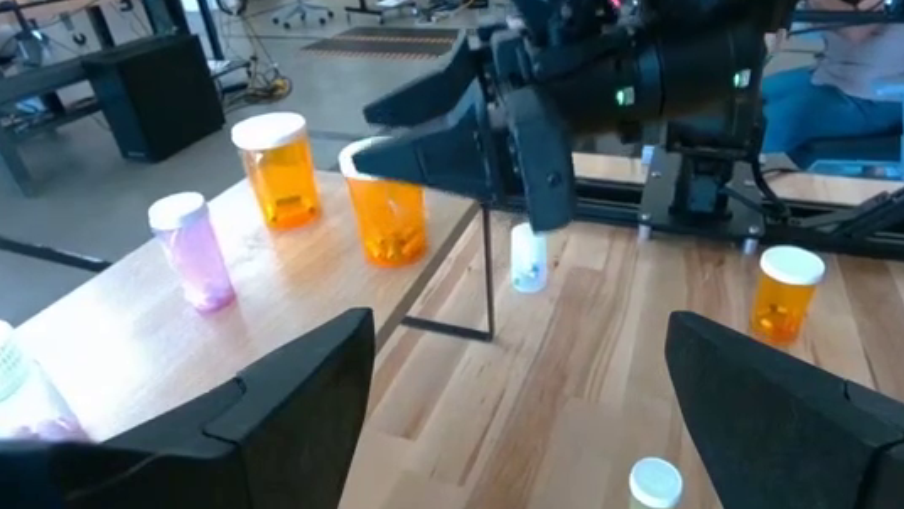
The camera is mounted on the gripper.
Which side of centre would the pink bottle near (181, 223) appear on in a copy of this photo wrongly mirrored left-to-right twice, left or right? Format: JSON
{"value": "left"}

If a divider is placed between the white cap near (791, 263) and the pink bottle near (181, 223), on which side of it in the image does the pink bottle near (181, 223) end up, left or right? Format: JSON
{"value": "left"}

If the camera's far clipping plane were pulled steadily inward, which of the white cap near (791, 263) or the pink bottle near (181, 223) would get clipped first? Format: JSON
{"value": "the white cap"}

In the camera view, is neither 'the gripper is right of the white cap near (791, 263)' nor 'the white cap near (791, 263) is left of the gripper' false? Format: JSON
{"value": "no"}

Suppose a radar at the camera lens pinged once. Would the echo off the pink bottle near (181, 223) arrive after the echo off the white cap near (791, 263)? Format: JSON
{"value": "no"}

